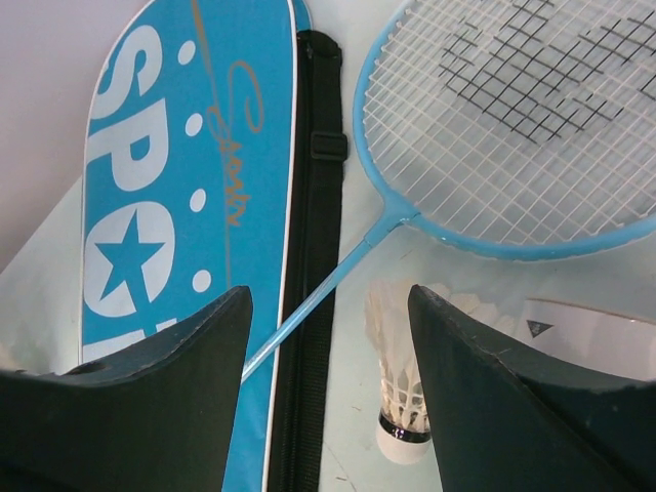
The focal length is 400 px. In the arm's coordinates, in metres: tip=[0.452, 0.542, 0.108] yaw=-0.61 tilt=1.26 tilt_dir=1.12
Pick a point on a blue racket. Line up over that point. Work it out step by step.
Blue racket: pixel (504, 113)
Where the gripper would land: (393, 320)
Offset right in the picture ≈ 0.070 m
Offset up in the picture ≈ 0.103 m
Picture right, in the arm's axes = (cos(yaw), sin(yaw)) = (cos(-0.61), sin(-0.61)) = (0.820, -0.573)
Picture up, in the arm's axes = (-sin(yaw), cos(yaw)) = (0.573, 0.820)
Move = offset right × picture right + offset up × picture up = 0.070 × (0.820, -0.573) + 0.103 × (0.573, 0.820) = (0.116, 0.044) m
Goal = tip + move = (0.452, 0.542) + (0.116, 0.044) = (0.568, 0.586) m
Distance to move = √(0.116² + 0.044²) = 0.124 m
Lined up already (within 0.02 m)? 0.124 ≥ 0.02, so no
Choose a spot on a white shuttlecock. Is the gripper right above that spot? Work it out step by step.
White shuttlecock: pixel (404, 429)
Where the gripper would land: (393, 320)
Offset right in the picture ≈ 0.007 m
Offset up in the picture ≈ -0.052 m
Picture right, in the arm's axes = (cos(yaw), sin(yaw)) = (cos(-0.61), sin(-0.61)) = (0.820, -0.573)
Picture up, in the arm's axes = (-sin(yaw), cos(yaw)) = (0.573, 0.820)
Move = offset right × picture right + offset up × picture up = 0.007 × (0.820, -0.573) + (-0.052) × (0.573, 0.820) = (-0.024, -0.047) m
Goal = tip + move = (0.452, 0.542) + (-0.024, -0.047) = (0.428, 0.495) m
Distance to move = √((-0.024)² + (-0.047)²) = 0.053 m
Lined up (within 0.02 m)? 0.053 ≥ 0.02, so no
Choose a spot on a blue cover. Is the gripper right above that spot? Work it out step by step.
Blue cover: pixel (190, 151)
Where the gripper would land: (393, 320)
Offset right in the picture ≈ -0.153 m
Offset up in the picture ≈ 0.141 m
Picture right, in the arm's axes = (cos(yaw), sin(yaw)) = (cos(-0.61), sin(-0.61)) = (0.820, -0.573)
Picture up, in the arm's axes = (-sin(yaw), cos(yaw)) = (0.573, 0.820)
Move = offset right × picture right + offset up × picture up = -0.153 × (0.820, -0.573) + 0.141 × (0.573, 0.820) = (-0.045, 0.203) m
Goal = tip + move = (0.452, 0.542) + (-0.045, 0.203) = (0.407, 0.745) m
Distance to move = √((-0.045)² + 0.203²) = 0.208 m
Lined up (within 0.02 m)? 0.208 ≥ 0.02, so no
